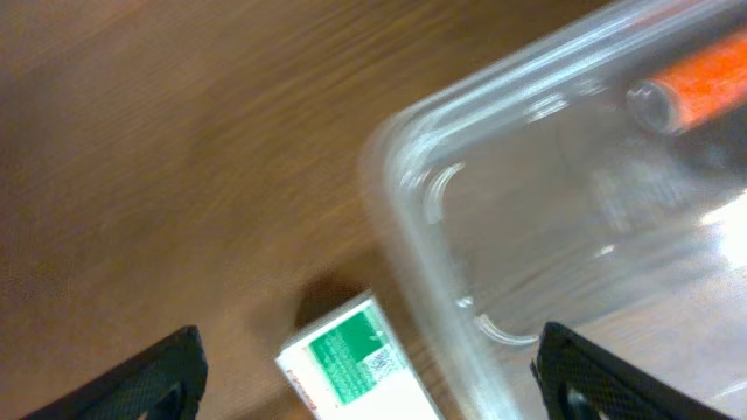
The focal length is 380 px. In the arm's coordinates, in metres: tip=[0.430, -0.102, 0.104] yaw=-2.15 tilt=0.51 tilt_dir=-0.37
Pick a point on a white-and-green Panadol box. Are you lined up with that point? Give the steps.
White-and-green Panadol box: at (343, 362)
Going straight down, the gripper lands at: (396, 282)
Offset right in the image ≈ -0.024 m
Offset up in the image ≈ -0.033 m
Image right, in the arm's axes = (cos(yaw), sin(yaw)) = (cos(-2.15), sin(-2.15)) = (-0.547, -0.837)
Image up, in the arm's axes = (-sin(yaw), cos(yaw)) = (0.837, -0.547)
Move = offset right · image right + offset up · image up = -0.024 · (-0.547, -0.837) + (-0.033) · (0.837, -0.547) = (-0.014, 0.038) m
Goal = tip + move = (0.430, -0.102) + (-0.014, 0.038) = (0.416, -0.064) m
Length of the move = √((-0.014)² + 0.038²) = 0.040 m
Lined up (within 0.02 m)? 0.040 ≥ 0.02, so no
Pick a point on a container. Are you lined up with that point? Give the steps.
Container: at (558, 214)
Going straight down, the gripper lands at: (396, 282)
Offset right in the image ≈ 0.084 m
Offset up in the image ≈ 0.038 m
Image right, in the arm's axes = (cos(yaw), sin(yaw)) = (cos(-2.15), sin(-2.15)) = (-0.547, -0.837)
Image up, in the arm's axes = (-sin(yaw), cos(yaw)) = (0.837, -0.547)
Move = offset right · image right + offset up · image up = 0.084 · (-0.547, -0.837) + 0.038 · (0.837, -0.547) = (-0.014, -0.091) m
Goal = tip + move = (0.430, -0.102) + (-0.014, -0.091) = (0.416, -0.193) m
Length of the move = √((-0.014)² + (-0.091)²) = 0.092 m
Lined up (within 0.02 m)? 0.092 ≥ 0.02, so no
